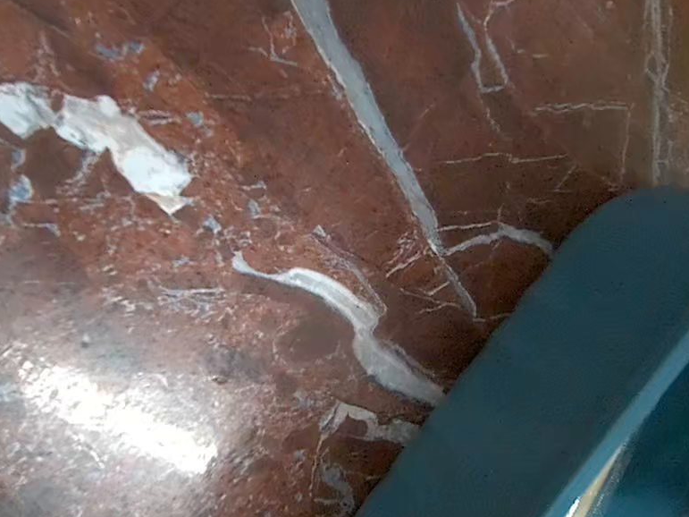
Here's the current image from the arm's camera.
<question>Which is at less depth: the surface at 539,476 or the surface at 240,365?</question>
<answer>the surface at 539,476</answer>
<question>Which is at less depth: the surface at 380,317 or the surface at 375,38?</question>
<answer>the surface at 375,38</answer>
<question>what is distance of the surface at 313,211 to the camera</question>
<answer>15.7 cm</answer>
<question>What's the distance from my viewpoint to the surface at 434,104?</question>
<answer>16.0 cm</answer>
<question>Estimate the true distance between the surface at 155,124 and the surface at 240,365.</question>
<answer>6.2 cm</answer>
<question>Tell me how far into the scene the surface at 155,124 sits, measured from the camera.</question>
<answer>13.9 cm</answer>
